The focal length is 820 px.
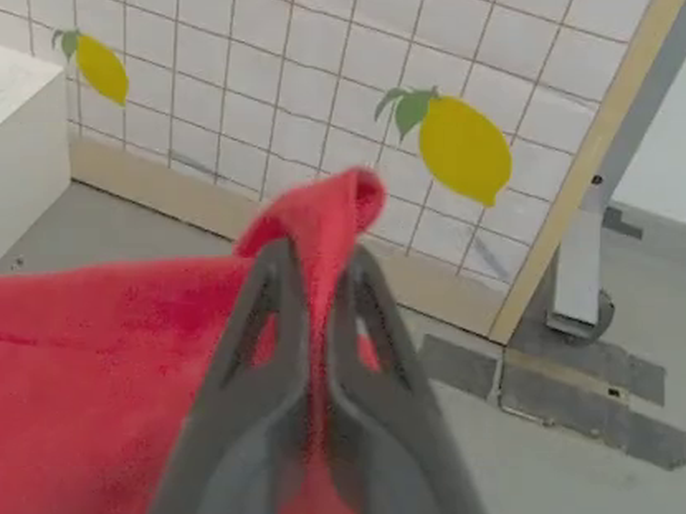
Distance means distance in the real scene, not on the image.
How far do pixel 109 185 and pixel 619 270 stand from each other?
0.529 metres

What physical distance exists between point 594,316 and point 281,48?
1.175ft

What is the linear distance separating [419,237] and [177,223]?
0.255 meters

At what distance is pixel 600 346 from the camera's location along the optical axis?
798 mm

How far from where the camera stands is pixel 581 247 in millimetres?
778

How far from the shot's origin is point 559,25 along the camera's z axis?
569mm

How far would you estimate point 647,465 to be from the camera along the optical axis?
2.366ft

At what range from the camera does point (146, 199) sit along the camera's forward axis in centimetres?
81.5

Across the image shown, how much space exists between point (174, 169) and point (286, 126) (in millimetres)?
139

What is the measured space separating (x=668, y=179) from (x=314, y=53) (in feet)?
1.225

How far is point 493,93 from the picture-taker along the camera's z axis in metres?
0.618

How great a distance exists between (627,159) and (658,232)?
108 mm

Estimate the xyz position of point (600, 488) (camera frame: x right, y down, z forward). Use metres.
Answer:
(0.208, 0.185, 0.694)

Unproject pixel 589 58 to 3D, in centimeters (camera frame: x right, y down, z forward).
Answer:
(17.4, -14.0, 57.8)

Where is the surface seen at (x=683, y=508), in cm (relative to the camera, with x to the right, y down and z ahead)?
(27.4, 20.1, 69.6)

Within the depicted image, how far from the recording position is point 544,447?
71.6 cm

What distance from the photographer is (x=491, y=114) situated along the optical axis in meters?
0.630

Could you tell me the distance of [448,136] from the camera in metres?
0.657
